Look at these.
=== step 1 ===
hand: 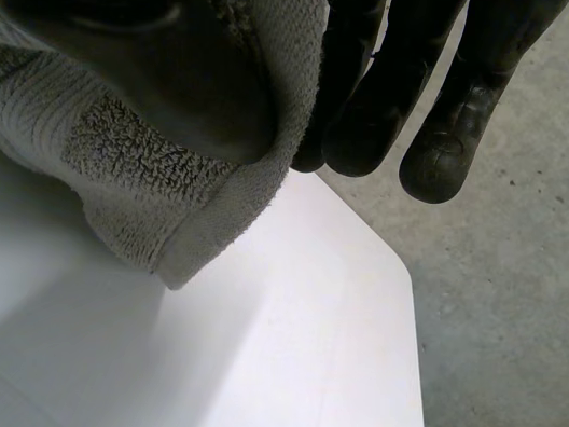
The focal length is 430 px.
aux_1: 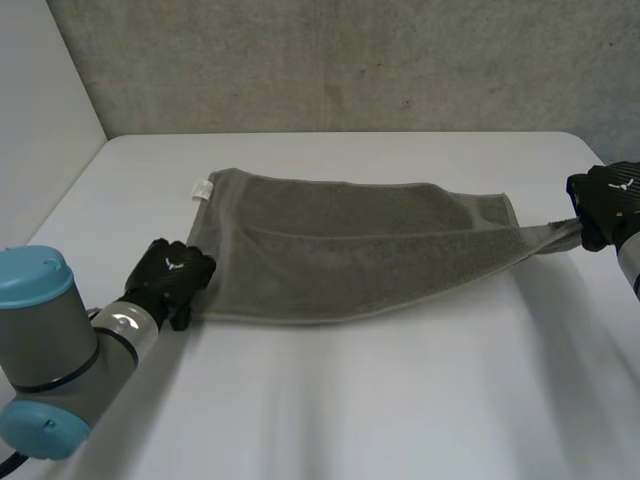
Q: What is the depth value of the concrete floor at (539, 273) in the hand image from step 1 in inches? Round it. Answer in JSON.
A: {"result_in": 26}
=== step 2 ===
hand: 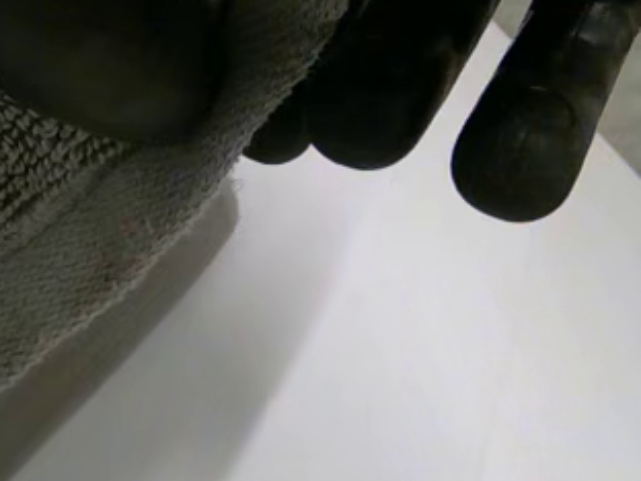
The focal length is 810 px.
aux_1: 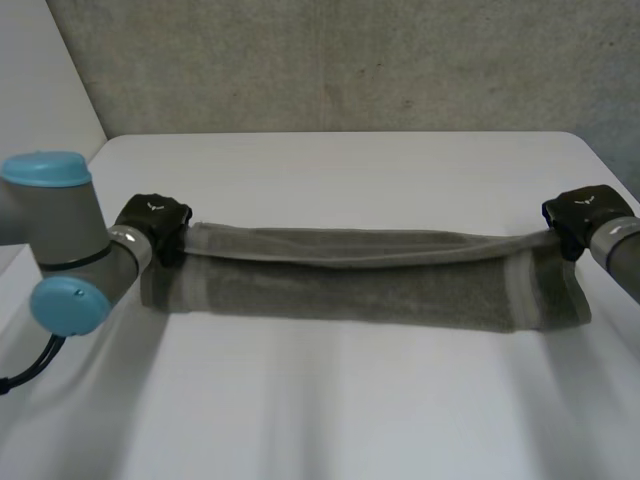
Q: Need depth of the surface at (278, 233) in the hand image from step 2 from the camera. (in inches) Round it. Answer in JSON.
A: {"result_in": 11}
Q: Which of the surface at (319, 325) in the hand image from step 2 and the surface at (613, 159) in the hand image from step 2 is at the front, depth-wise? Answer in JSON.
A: {"result": "surface at (319, 325) in the hand image from step 2"}
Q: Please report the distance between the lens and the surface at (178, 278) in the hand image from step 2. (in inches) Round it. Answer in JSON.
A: {"result_in": 9}
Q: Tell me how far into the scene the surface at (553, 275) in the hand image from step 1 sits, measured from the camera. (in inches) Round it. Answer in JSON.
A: {"result_in": 26}
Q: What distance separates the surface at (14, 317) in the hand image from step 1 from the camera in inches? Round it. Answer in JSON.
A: {"result_in": 8}
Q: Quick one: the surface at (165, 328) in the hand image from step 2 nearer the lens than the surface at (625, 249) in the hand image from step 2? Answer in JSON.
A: {"result": true}
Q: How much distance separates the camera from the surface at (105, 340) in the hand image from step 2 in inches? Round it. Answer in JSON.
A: {"result_in": 8}
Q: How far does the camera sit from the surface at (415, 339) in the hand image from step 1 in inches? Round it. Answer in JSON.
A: {"result_in": 21}
